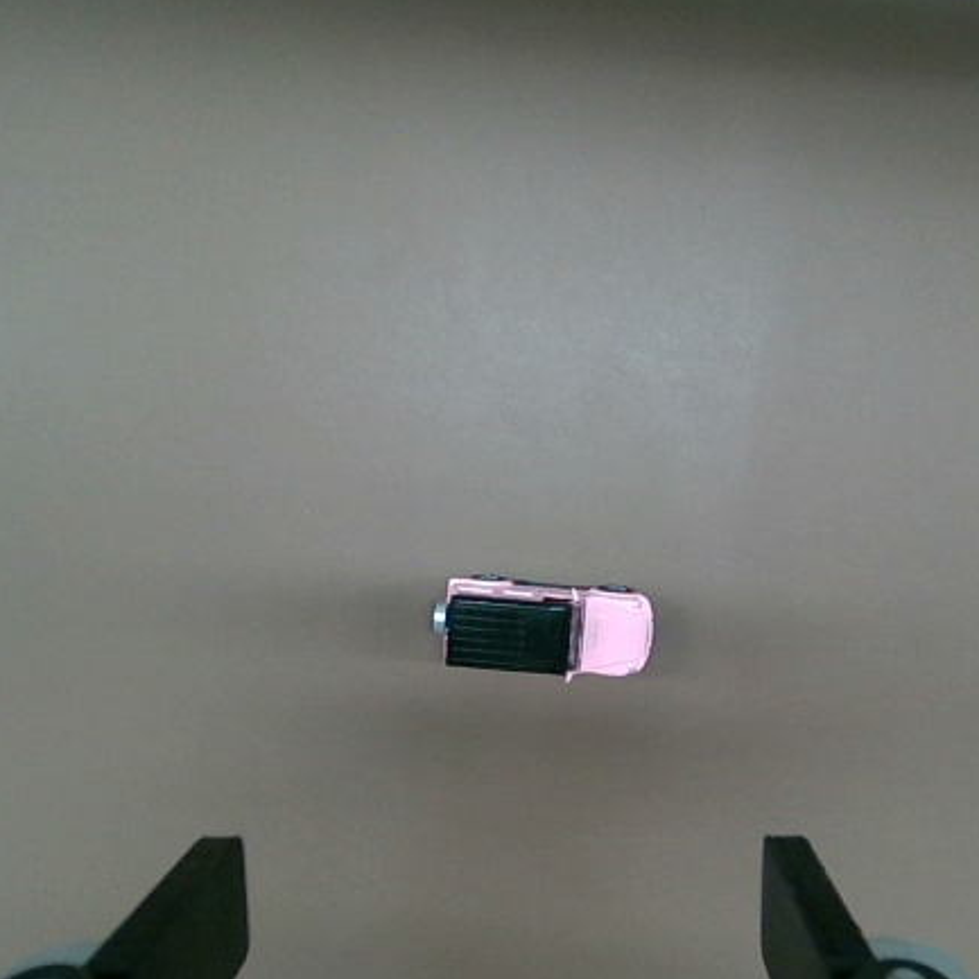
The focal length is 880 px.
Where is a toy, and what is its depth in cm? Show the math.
Location: (500, 625)
Endpoints: (432, 618), (651, 638)
Apparent size = sqrt((651 - 432)**2 + (638 - 618)**2) = 220 px
Physical size ~ 13.1 cm
Distance from the camera = focal length * physical size / apparent size = 880 * 13.1 / 220 = 52.4 cm
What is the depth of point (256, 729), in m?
0.560
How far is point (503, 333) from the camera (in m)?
0.539
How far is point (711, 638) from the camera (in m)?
0.554
